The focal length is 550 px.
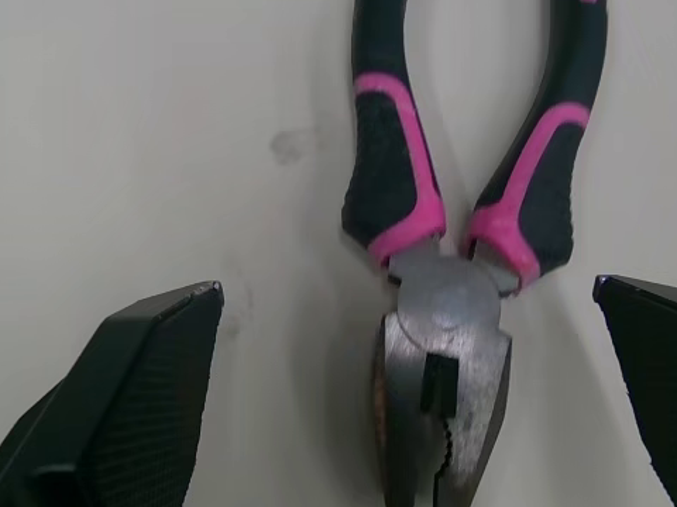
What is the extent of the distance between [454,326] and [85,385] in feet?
0.229

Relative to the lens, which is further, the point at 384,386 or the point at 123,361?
the point at 384,386

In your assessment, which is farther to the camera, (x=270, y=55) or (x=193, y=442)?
(x=270, y=55)

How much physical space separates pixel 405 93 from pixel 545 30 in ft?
0.169

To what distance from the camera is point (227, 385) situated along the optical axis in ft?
0.415

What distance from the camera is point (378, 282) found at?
0.130 meters

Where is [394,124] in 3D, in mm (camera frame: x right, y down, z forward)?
(13, -29, 125)

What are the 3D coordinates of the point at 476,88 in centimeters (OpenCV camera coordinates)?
(3.6, -4.3, 14.4)

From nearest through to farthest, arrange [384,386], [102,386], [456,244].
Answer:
[102,386] < [384,386] < [456,244]

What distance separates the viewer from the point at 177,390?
0.257 feet

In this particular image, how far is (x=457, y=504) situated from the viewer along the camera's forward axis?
0.105 metres

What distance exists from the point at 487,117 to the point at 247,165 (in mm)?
63

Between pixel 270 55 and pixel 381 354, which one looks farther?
pixel 270 55

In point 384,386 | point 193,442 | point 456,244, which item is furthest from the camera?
point 456,244

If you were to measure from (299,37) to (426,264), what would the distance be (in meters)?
0.079

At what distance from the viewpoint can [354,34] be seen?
13.5 centimetres

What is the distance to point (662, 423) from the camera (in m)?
0.079

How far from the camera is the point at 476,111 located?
5.58 inches

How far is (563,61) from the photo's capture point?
5.21 inches

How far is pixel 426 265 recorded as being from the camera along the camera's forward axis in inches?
4.53

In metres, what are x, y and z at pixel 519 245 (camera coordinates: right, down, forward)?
(0.038, -0.002, 0.115)

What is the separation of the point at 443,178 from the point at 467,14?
5.0 cm

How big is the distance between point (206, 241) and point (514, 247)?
73 millimetres
